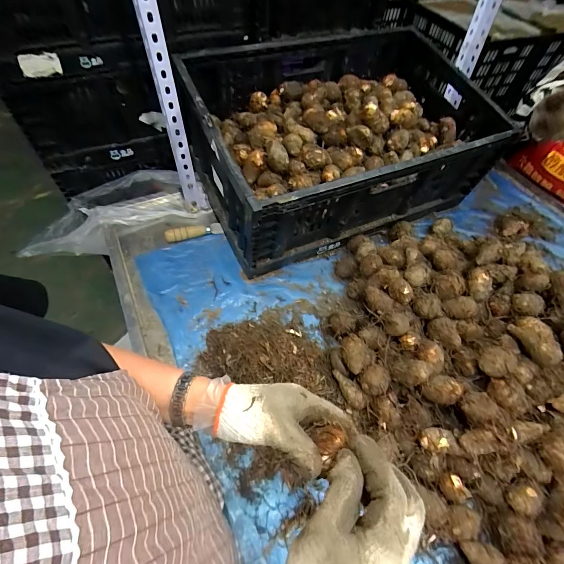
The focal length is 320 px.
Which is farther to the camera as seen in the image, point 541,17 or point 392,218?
point 541,17

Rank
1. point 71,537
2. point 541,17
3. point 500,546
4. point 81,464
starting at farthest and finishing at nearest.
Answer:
point 541,17, point 500,546, point 81,464, point 71,537

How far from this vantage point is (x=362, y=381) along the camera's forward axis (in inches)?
19.58

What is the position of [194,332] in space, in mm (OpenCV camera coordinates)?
(-166, 96, 595)

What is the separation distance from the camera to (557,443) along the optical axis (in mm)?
411

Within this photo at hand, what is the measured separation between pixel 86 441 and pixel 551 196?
1087 millimetres

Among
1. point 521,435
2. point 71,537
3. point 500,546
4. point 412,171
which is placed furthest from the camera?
point 412,171

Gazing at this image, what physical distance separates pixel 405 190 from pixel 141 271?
0.57 meters

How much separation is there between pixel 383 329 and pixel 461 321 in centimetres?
13.7

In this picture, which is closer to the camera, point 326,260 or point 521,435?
point 521,435

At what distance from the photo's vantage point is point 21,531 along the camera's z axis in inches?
5.82

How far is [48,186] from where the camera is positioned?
7.096 feet

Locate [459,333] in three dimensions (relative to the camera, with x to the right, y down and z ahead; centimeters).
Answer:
(30.2, 8.8, 53.3)

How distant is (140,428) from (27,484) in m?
0.10

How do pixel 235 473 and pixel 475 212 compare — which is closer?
pixel 235 473

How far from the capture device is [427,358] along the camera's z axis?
1.581 feet

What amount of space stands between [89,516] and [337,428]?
0.20 m

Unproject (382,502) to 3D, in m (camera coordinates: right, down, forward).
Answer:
(0.076, 0.166, 0.234)

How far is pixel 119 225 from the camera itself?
0.73 m

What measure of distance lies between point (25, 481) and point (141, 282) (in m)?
0.52

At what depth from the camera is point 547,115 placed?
55.3cm

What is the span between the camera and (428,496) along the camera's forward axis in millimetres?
421

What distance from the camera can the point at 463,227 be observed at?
2.506 feet
